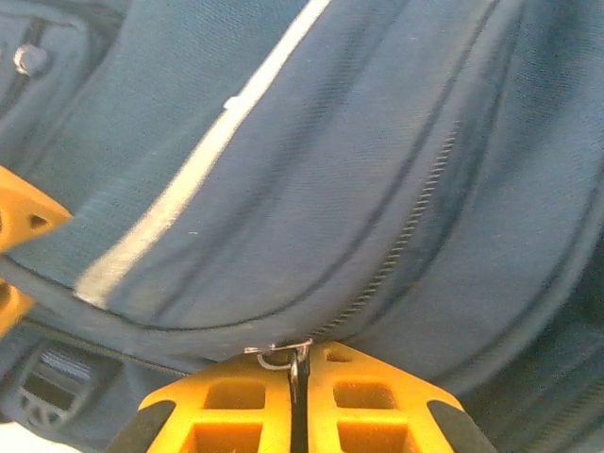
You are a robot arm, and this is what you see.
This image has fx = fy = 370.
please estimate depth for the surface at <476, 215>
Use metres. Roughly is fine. 0.09 m.
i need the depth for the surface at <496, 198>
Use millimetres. 87 mm.
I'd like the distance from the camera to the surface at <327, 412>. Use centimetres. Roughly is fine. 6 cm.
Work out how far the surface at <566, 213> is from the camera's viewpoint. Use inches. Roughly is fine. 3 in.
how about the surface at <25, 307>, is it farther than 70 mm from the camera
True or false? True.
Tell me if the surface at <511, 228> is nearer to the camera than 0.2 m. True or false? True.
